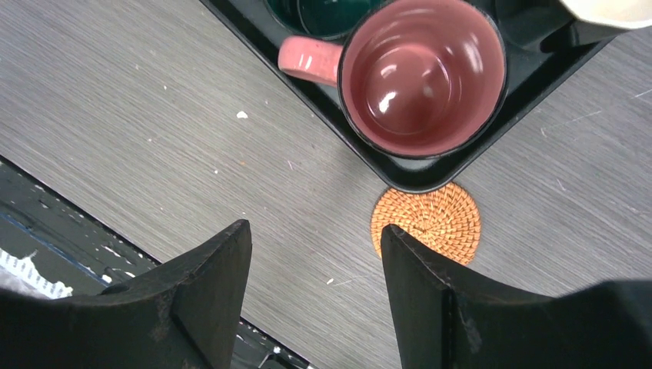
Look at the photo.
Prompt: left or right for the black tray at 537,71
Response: right

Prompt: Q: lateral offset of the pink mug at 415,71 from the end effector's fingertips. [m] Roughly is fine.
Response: right: 0.08 m

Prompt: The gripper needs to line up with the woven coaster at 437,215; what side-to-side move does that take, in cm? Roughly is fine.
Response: right: 11 cm

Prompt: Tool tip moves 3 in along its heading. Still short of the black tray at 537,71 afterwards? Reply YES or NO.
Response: YES

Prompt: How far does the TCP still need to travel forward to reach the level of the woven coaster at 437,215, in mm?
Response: around 91 mm

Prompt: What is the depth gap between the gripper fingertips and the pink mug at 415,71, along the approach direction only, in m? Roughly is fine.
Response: around 0.17 m

